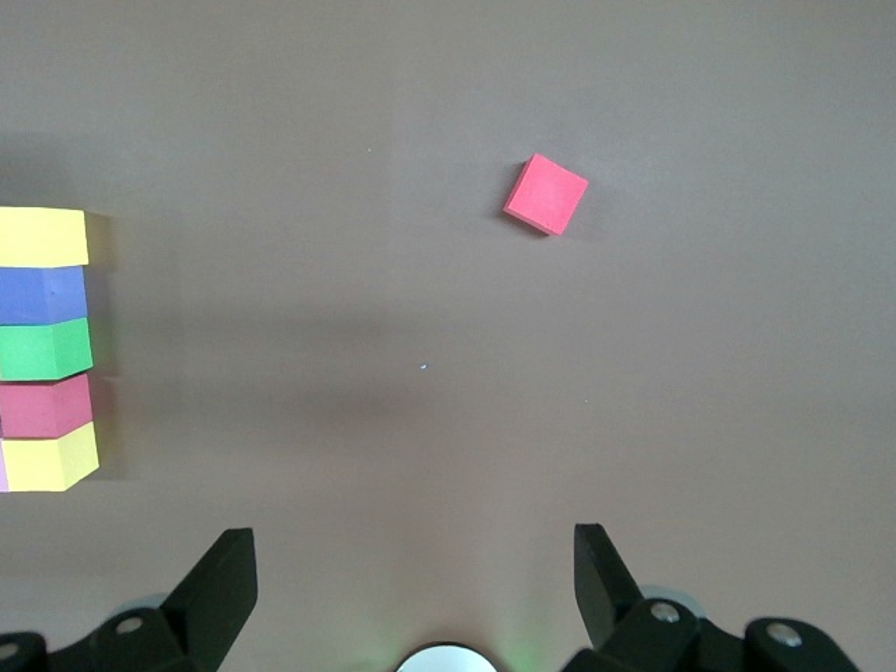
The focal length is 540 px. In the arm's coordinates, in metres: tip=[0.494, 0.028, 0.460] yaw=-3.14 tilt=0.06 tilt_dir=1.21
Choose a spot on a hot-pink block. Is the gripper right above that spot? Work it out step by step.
Hot-pink block: pixel (546, 196)
Where the gripper would land: (446, 319)
Error right in the picture ≈ 0.102 m
Error up in the picture ≈ 0.131 m
Picture right, in the arm's axes = (cos(yaw), sin(yaw)) = (cos(-3.14), sin(-3.14)) = (-1.000, -0.002)
Picture up, in the arm's axes = (-sin(yaw), cos(yaw)) = (0.002, -1.000)
Move = error right · picture right + error up · picture up = 0.102 · (-1.000, -0.002) + 0.131 · (0.002, -1.000) = (-0.102, -0.131) m
Target = tip + move = (0.494, 0.028) + (-0.102, -0.131) = (0.392, -0.103) m
Distance to move = √((-0.102)² + (-0.131)²) = 0.166 m
Lined up (within 0.02 m)? 0.166 ≥ 0.02, so no
